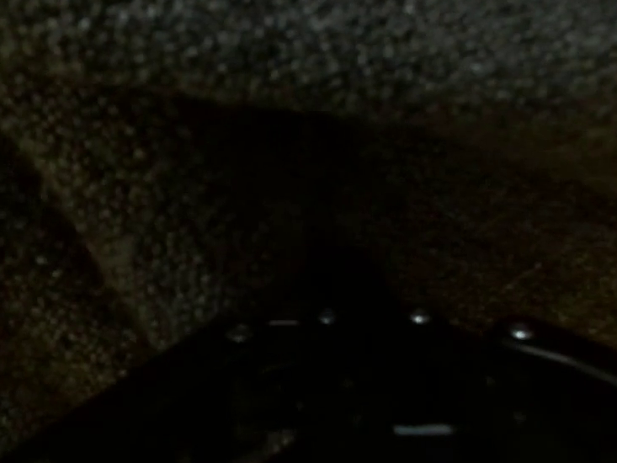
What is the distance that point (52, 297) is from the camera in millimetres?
130

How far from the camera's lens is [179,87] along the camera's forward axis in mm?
101

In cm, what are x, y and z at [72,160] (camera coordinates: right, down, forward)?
(-4.6, -1.4, 11.6)

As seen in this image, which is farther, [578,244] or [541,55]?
[578,244]

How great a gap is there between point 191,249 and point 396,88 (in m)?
0.053

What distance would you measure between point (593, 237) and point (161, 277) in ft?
0.305

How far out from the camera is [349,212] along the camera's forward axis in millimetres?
132

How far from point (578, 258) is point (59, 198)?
0.112 m

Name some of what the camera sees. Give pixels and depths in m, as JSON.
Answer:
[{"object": "cloth", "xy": [23, 36], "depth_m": 0.093}]

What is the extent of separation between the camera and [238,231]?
12.9 centimetres

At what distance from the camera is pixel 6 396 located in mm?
135

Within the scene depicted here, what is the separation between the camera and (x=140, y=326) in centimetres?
13.4

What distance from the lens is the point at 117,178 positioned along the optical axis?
118mm

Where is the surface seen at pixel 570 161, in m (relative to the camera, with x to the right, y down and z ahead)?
(0.048, -0.013, 0.121)

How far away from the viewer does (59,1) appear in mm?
92

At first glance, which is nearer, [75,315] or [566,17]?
[566,17]

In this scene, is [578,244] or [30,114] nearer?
[30,114]
